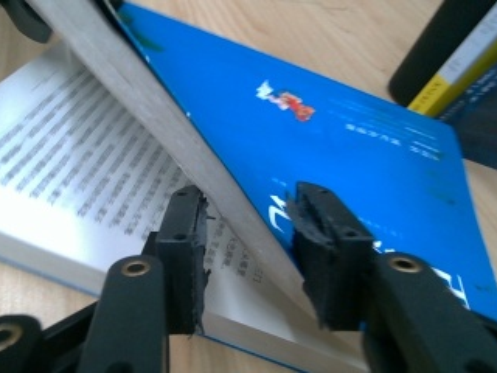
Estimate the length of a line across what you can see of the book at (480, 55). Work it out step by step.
Actual size ≈ 2.3 cm
Opposite edges: (465, 38), (489, 65)
Apparent size = √((489 − 465)² + (65 − 38)²) = 36 px
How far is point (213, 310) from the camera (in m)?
0.124
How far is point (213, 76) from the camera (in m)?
0.192
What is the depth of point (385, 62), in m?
0.316
